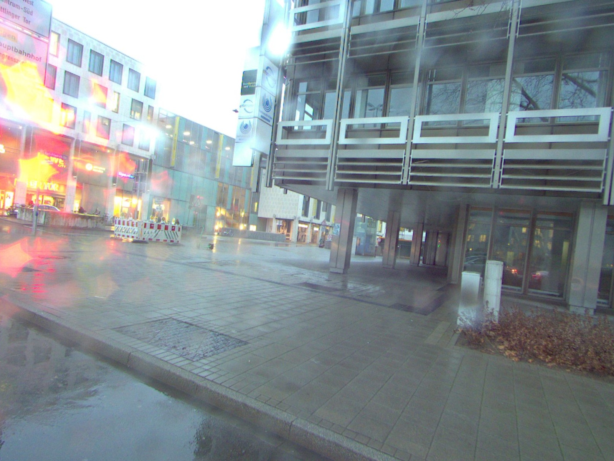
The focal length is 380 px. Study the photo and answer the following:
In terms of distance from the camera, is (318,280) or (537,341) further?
(318,280)

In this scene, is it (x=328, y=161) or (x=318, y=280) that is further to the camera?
(x=328, y=161)

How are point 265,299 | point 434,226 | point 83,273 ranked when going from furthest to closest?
point 434,226
point 83,273
point 265,299

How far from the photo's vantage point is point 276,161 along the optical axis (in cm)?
1403

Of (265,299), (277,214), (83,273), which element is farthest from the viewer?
(277,214)

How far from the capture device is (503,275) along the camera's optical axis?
7.29m

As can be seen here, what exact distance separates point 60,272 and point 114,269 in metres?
1.25

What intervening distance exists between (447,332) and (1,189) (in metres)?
59.4

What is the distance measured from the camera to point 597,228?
1084cm

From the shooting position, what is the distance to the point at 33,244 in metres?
12.8

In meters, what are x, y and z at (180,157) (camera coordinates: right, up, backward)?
(-20.67, 11.43, -61.28)

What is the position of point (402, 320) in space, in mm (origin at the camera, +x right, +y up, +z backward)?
(1828, -1666, -7265)

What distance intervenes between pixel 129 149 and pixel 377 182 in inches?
1835

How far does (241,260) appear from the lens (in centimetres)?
1485

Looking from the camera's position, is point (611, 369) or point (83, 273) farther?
point (83, 273)

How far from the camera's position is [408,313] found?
815cm

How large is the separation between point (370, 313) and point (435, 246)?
2860cm

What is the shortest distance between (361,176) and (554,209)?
684cm

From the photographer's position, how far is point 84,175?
4836 centimetres

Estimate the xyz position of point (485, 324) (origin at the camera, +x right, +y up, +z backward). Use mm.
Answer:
(2974, -1519, -6393)

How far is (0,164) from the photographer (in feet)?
133

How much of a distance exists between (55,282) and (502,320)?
321 inches

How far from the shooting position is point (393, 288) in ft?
38.6
